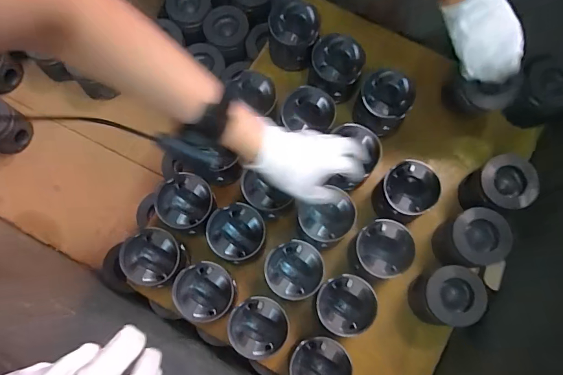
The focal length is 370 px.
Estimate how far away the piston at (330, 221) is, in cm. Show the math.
Edges: (328, 186), (328, 248)
Physical span ≈ 10.1 cm
Span in pixels = 248 − 186 = 62 px
Distance = focal length × physical span / span in pixels = 370 × 10.1 / 62 = 60.3 cm
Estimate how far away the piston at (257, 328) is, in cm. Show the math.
Edges: (258, 296), (258, 361)
Physical span ≈ 10.0 cm
Span in pixels = 361 − 296 = 65 px
Distance = focal length × physical span / span in pixels = 370 × 10.0 / 65 = 56.9 cm
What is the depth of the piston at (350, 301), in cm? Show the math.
Edges: (346, 274), (346, 337)
Physical span ≈ 9.7 cm
Span in pixels = 337 − 274 = 63 px
Distance = focal length × physical span / span in pixels = 370 × 9.7 / 63 = 57.0 cm
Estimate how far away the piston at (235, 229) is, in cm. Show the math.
Edges: (235, 202), (235, 263)
Physical span ≈ 9.9 cm
Span in pixels = 263 − 202 = 61 px
Distance = focal length × physical span / span in pixels = 370 × 9.9 / 61 = 60.0 cm
